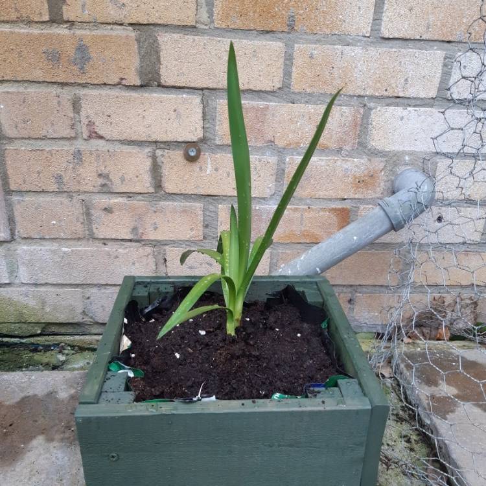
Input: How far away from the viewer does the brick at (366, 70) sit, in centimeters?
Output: 101.7
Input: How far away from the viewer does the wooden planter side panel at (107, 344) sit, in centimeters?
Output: 76.1
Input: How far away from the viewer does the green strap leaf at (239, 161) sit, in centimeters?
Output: 73.9
